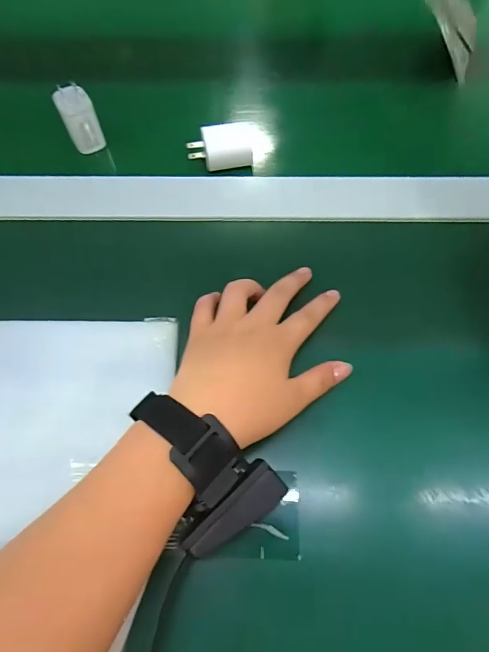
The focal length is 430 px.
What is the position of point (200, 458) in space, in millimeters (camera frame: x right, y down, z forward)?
(-24, 74, 240)

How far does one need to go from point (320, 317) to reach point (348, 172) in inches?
12.00

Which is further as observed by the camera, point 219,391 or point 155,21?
point 155,21

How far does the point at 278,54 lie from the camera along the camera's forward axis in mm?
704

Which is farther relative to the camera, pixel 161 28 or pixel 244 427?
pixel 161 28

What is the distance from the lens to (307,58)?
0.727 metres

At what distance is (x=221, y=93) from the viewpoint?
0.711 meters

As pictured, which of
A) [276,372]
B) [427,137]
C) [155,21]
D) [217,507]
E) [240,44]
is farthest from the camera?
[240,44]

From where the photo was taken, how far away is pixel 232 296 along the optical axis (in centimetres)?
32.2

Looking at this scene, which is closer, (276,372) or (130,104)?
(276,372)

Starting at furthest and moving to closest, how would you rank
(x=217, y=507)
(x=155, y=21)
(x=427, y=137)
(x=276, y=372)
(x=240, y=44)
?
1. (x=240, y=44)
2. (x=155, y=21)
3. (x=427, y=137)
4. (x=276, y=372)
5. (x=217, y=507)

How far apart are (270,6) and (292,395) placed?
25.96 inches

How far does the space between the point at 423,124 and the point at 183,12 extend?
0.399m

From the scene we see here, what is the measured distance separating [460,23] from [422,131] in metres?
0.120

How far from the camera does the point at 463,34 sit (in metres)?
0.490

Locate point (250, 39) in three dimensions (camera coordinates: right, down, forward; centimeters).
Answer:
(1.0, -45.8, 68.7)

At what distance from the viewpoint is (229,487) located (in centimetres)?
26.3

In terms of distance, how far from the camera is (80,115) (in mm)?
416

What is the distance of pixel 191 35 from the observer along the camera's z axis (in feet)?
2.150

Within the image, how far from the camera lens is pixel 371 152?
54.2 cm

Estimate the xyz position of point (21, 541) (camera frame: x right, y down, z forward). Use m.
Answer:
(-0.122, 0.117, 0.235)

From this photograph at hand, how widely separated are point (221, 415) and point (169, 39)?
0.617 m

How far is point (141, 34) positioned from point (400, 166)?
417 mm
